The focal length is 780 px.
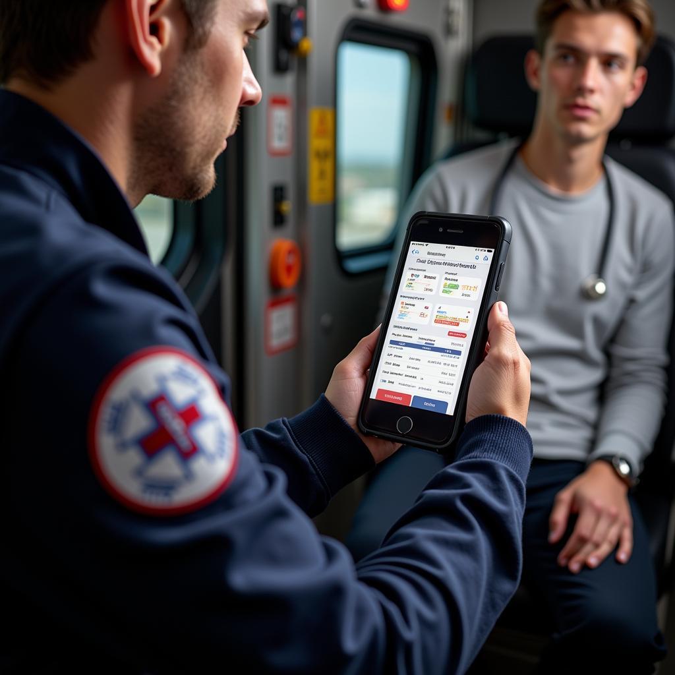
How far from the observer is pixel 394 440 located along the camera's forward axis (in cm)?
104

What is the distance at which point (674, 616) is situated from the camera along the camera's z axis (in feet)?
6.40

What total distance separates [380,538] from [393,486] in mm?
151

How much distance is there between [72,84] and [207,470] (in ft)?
1.36

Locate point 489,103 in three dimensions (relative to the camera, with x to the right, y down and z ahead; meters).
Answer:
(0.48, -0.74, 2.47)

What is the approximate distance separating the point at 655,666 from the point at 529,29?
220cm

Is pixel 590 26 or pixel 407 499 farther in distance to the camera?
pixel 590 26

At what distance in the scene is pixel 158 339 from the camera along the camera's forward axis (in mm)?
590

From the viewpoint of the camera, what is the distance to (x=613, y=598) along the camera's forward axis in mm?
1594

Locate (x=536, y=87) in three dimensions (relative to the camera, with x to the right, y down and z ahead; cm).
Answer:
(56, -71, 221)

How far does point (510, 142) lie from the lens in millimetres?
2248

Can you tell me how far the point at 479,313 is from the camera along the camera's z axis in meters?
1.00

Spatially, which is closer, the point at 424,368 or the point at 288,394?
the point at 424,368

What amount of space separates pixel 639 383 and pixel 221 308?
109cm

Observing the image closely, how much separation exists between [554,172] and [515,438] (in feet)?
4.18

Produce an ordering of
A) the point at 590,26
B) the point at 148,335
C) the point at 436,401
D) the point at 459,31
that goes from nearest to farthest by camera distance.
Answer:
1. the point at 148,335
2. the point at 436,401
3. the point at 590,26
4. the point at 459,31

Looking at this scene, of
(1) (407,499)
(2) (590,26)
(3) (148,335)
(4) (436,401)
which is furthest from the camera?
(2) (590,26)

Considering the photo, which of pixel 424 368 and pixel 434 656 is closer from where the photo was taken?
pixel 434 656

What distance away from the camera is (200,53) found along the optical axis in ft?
2.66

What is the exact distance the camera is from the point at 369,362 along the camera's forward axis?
1.10 metres

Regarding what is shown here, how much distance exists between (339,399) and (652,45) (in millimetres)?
1666

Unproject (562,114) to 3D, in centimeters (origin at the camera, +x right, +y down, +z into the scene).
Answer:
(57, -57, 198)

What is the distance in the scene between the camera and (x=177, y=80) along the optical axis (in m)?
0.80
